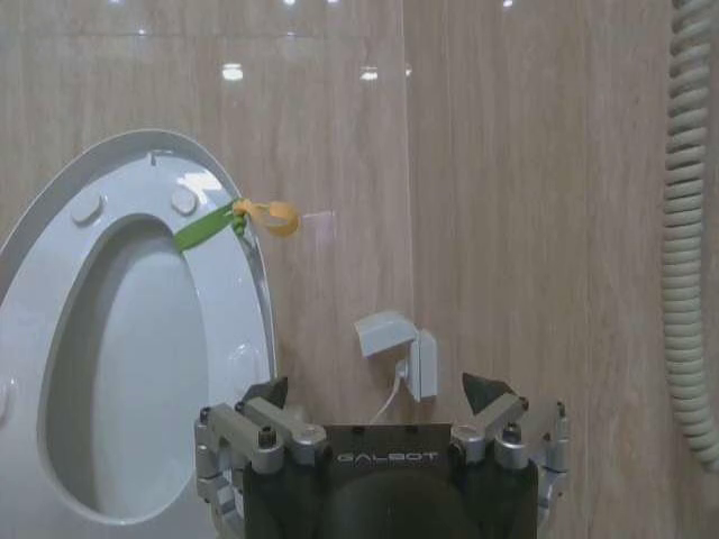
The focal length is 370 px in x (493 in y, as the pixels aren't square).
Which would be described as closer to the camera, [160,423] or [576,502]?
[576,502]

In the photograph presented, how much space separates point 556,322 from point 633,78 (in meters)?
0.188

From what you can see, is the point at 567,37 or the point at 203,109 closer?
the point at 567,37

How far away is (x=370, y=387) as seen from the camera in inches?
34.91

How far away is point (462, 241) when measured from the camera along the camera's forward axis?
62.1 centimetres

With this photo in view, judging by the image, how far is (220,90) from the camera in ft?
2.657

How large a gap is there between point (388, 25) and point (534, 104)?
21.48 inches

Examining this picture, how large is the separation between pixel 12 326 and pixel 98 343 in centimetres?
9.3

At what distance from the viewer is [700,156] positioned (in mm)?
232

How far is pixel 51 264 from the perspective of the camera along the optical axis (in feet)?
1.636

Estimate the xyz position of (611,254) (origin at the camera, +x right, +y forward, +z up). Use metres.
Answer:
(0.220, 0.324, 0.015)

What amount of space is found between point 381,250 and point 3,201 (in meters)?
0.808

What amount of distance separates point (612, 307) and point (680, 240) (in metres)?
0.098

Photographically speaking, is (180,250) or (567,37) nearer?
(567,37)

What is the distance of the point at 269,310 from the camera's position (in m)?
0.505

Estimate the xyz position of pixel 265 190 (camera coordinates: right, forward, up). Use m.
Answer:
(-0.225, 0.837, 0.149)

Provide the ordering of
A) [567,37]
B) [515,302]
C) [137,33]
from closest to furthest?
[567,37] → [515,302] → [137,33]

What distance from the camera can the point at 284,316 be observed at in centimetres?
85.1

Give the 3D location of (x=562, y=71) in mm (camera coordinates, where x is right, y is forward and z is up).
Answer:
(207, 379, 161)

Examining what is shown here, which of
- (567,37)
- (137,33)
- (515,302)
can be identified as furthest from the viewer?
(137,33)

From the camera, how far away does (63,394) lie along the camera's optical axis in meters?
0.486

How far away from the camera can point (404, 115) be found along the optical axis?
2.879 feet

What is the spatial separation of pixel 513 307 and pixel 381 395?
481mm
